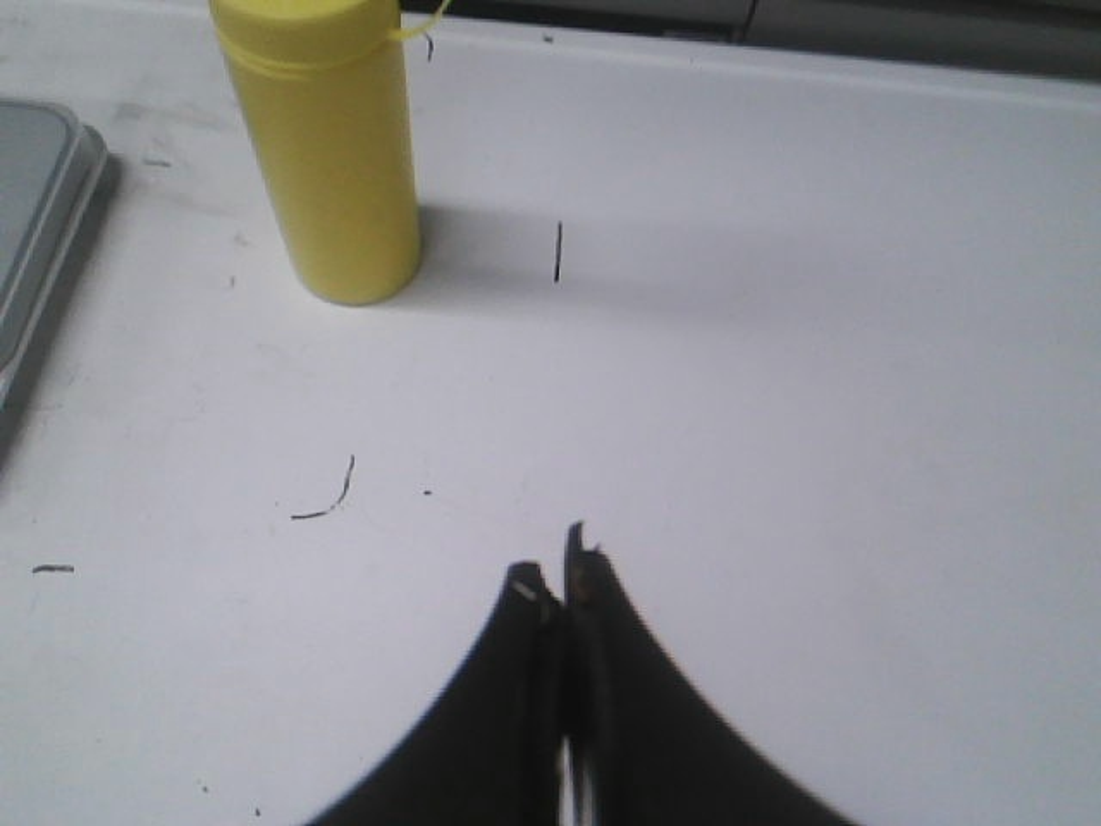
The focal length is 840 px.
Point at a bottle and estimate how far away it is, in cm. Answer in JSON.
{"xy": [315, 64], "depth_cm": 27.9}
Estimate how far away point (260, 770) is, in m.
0.31
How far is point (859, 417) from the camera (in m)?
0.40
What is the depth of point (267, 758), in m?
0.31
